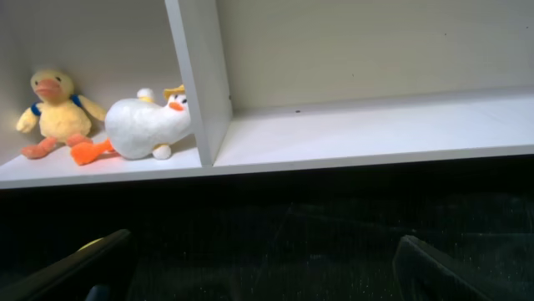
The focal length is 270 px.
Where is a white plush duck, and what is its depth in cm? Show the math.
Position in the image: (147, 126)
Edges: (128, 99), (132, 158)
Span in pixels = sqrt((132 - 128)^2 + (158 - 99)^2) = 59 px
True span ≈ 7.4 cm
Distance from the camera = focal length * true span / span in pixels = 270 * 7.4 / 59 = 33.9 cm
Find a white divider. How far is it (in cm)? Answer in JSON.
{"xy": [193, 17], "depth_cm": 29.0}
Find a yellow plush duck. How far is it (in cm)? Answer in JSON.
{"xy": [65, 122], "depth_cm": 39.7}
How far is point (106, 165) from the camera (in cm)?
34.1
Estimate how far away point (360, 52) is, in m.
0.437
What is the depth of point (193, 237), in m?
0.346
